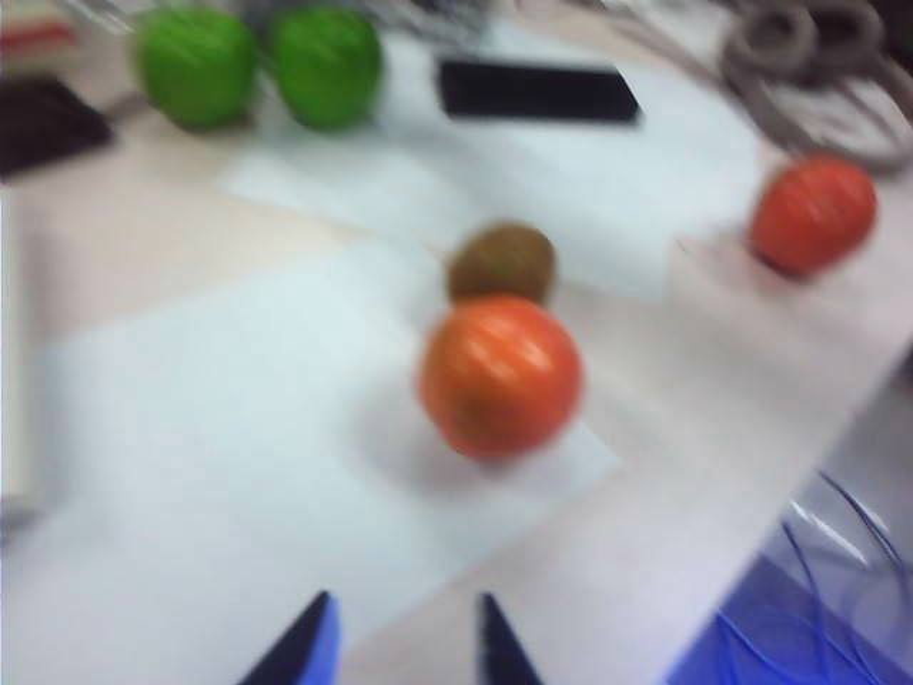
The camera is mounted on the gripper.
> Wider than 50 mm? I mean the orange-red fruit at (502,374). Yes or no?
yes
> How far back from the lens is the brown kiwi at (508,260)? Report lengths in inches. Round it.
14 in.
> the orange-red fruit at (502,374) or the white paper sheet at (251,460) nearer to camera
The orange-red fruit is nearer.
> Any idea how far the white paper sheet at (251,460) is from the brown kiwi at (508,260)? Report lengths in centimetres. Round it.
About 16 cm.
